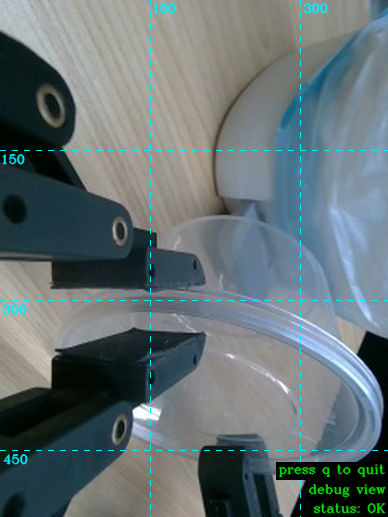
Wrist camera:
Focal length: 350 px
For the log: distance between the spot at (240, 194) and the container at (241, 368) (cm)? About 10.7 centimetres, straight-line.
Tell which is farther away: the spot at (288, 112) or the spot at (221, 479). I think the spot at (288, 112).
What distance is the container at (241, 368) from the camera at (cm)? That's 16.5 centimetres.
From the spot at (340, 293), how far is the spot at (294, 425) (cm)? Around 8.2 centimetres.
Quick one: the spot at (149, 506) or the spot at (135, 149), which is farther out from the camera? The spot at (149, 506), I'd say.
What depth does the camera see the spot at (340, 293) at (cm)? I'd say 19.9 centimetres.
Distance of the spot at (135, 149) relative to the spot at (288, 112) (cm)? approx 8.3 centimetres
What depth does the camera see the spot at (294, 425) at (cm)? That's 15.2 centimetres.
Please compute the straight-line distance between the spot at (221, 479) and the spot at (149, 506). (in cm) My estimate is 12.2 centimetres.
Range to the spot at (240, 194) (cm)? That's 21.9 centimetres.
